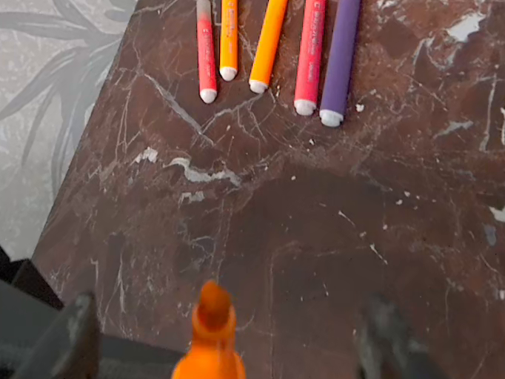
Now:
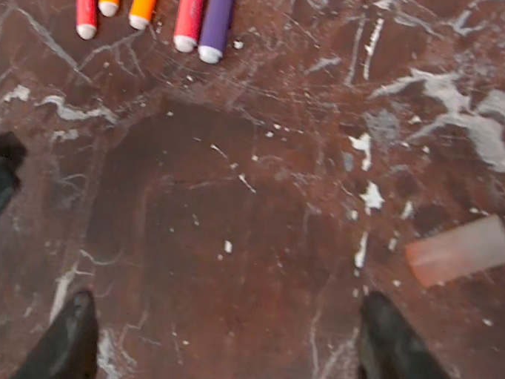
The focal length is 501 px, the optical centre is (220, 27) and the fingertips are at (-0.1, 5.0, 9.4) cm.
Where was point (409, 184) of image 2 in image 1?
out of view
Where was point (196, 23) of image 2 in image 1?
[315, 86]
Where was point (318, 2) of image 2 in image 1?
[442, 63]
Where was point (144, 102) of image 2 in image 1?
[267, 166]
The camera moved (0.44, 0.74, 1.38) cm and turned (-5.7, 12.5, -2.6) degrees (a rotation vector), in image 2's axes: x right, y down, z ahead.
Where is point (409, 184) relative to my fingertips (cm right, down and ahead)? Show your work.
In image 1: out of view, so can't triangulate
Estimated depth ~ 22.0 cm
Right of the camera ~ 8.3 cm
Down from the camera ~ 6.4 cm
From the fingertips = (right, down, depth) - fingertips = (8.3, 6.4, 22.0) - (-0.1, 5.0, 9.4) = (8.4, 1.4, 12.6) cm
If I closed now, would that point be between the fingertips? no
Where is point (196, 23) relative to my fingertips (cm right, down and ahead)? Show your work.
In image 1: (315, 86)
Lens distortion: small, but non-square pixels can throw off triangulation
Estimated depth ~ 34.8 cm
Right of the camera = (x - centre x) * depth / focal length = (196 - 220) * 34.8 / 501 = -1.7 cm
Down from the camera = (y - centre y) * depth / focal length = (23 - 27) * 34.8 / 501 = -0.3 cm
From the fingertips = (right, down, depth) - fingertips = (-1.7, -0.3, 34.8) - (-0.1, 5.0, 9.4) = (-1.6, -5.3, 25.4) cm
If I closed now, would that point be between the fingertips? no
